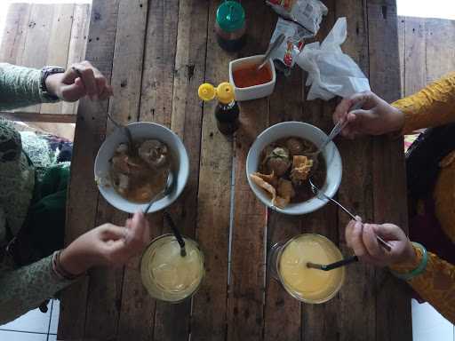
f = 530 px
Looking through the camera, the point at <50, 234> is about 103 centimetres away.
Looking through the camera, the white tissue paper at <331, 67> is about 99 centimetres away.
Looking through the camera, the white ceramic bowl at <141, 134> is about 93 centimetres away.
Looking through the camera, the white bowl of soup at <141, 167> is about 93 centimetres away.
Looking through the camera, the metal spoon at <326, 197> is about 89 centimetres away.
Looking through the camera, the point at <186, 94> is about 99 centimetres away.
